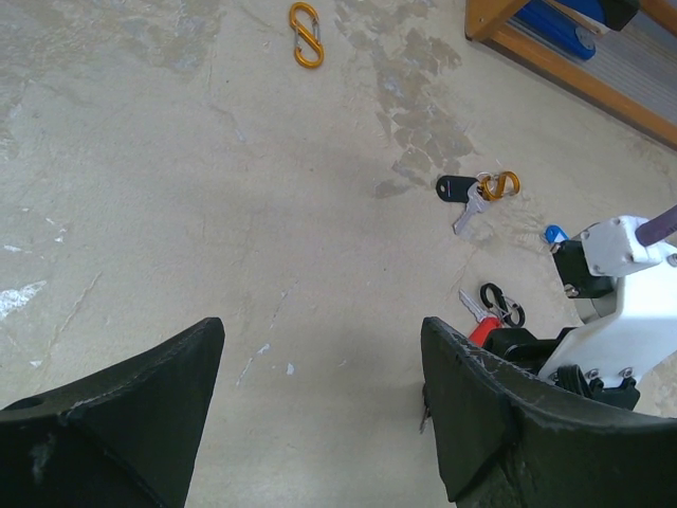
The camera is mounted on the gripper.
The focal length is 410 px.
[request] The arm must reach the orange carabiner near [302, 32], starting from the black tag near [452, 187]; which direction across the image is that, left or right?
1. left
2. right
[reply] 1. left
[request] Is the black tag near [452, 187]'s center x pixel coordinate greater than the orange carabiner's?
1. no
2. yes
[reply] 2. yes
